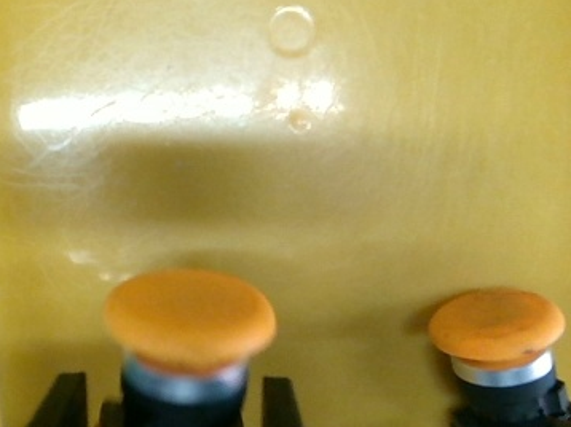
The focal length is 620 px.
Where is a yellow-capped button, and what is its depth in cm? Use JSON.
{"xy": [187, 321], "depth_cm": 14.2}
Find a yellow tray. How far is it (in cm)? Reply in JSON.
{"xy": [375, 61], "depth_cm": 20.1}
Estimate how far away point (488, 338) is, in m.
0.183
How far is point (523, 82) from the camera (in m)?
0.203
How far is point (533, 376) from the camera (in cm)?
18.0
